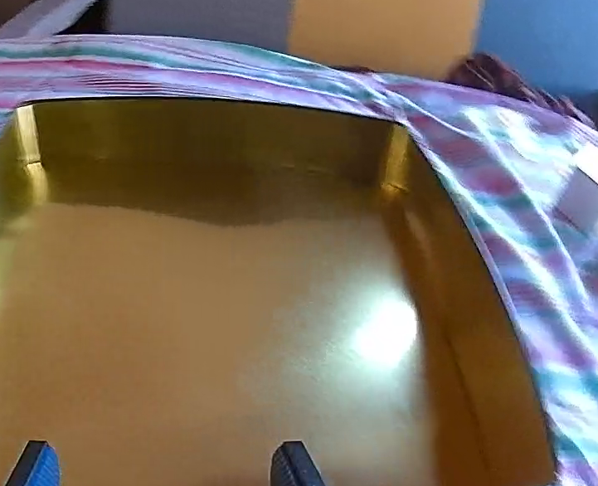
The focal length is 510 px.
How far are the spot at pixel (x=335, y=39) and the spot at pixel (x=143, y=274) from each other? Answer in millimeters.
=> About 851 millimeters.
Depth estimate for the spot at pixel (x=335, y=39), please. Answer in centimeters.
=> The depth is 98 centimeters.
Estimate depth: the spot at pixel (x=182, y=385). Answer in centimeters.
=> Its depth is about 22 centimeters.
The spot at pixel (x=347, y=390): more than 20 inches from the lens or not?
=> No
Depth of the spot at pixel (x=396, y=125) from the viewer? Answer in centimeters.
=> Estimated at 36 centimeters.
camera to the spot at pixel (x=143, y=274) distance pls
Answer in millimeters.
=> Roughly 271 millimeters.
